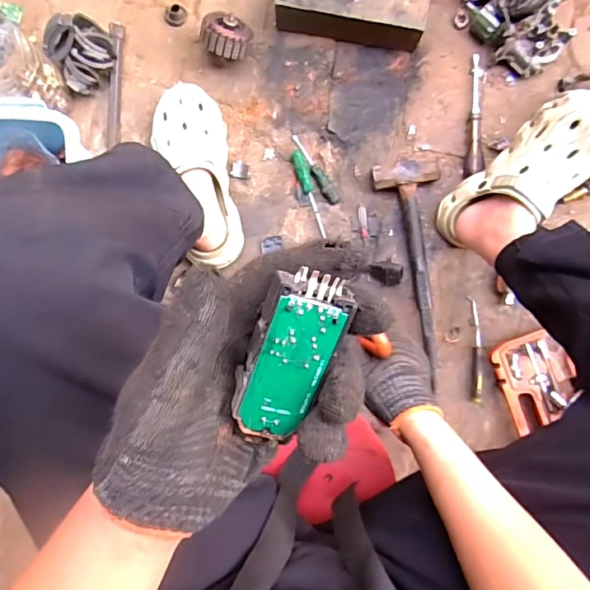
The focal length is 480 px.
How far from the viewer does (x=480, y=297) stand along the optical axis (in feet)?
2.465

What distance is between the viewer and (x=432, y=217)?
741mm

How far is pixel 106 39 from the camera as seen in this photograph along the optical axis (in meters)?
0.707

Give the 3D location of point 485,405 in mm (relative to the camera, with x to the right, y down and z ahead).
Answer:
(300, 175, 750)

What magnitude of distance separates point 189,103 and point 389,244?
1.190 ft

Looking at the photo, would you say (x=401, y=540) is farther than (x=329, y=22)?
No

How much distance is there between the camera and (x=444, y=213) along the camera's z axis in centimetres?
70.8

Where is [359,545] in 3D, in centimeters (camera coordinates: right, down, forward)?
(5.5, 21.4, 40.7)

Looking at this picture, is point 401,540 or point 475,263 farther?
point 475,263

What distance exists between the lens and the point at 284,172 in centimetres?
74.9

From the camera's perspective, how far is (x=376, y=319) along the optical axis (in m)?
0.203

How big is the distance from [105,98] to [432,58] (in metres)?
0.513

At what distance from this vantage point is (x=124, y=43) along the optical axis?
0.739 meters

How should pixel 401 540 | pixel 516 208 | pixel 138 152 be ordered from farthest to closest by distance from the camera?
pixel 516 208 > pixel 138 152 > pixel 401 540

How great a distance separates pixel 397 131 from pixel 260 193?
234 mm

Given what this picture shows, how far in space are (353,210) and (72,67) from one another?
46.8 centimetres

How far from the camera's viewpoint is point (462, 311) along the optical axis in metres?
0.751

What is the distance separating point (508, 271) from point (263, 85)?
1.506ft

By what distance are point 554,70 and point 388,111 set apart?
25.2cm

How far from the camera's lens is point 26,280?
10.53 inches

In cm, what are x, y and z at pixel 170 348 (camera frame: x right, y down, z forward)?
(-4.8, 2.1, 18.2)

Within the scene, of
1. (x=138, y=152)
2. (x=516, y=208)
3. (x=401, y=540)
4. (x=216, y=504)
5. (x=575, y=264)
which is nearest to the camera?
(x=216, y=504)
